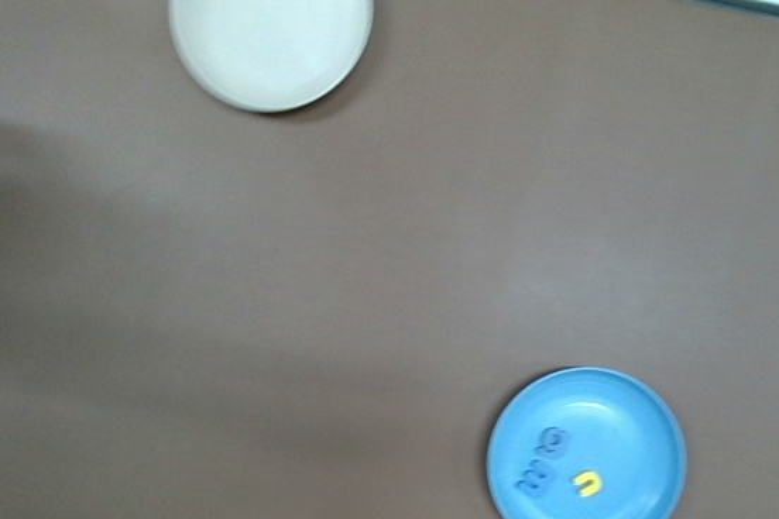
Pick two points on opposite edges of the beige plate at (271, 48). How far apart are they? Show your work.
Physical size ≈ 18.1 cm
Opposite edges: (179, 56), (360, 56)
Apparent size = 360 - 179 = 181 px
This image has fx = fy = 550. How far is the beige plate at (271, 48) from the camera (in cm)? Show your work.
Depth = focal length × physical size / apparent size = 550 × 18.1 / 181 = 55.0 cm
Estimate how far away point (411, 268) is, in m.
0.567
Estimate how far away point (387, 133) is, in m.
0.562
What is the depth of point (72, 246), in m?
0.571
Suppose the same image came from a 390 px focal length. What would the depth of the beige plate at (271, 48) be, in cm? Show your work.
Depth = focal length × physical size / apparent size = 390 × 18.1 / 181 = 39.0 cm
